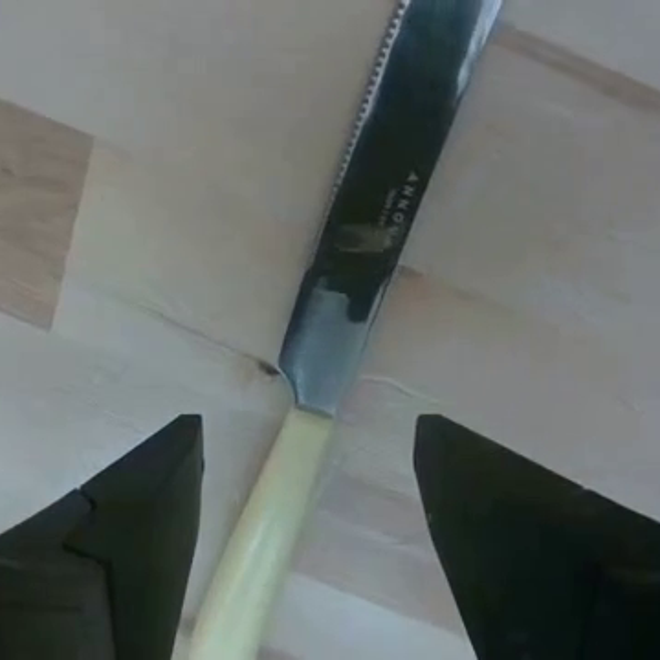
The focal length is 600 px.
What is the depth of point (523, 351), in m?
0.122
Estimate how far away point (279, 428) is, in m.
0.141
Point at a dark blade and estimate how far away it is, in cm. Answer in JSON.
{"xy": [440, 28], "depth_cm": 9.7}
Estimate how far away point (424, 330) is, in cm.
12.3
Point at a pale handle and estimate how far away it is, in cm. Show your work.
Location: (257, 556)
Opposite edges: (234, 528), (293, 550)
Apparent size = √((293 − 234)² + (550 − 528)²) = 63 px
Actual size ≈ 1.6 cm
Depth = focal length × actual size ÷ apparent size = 600 × 1.6 ÷ 63 = 15.2 cm
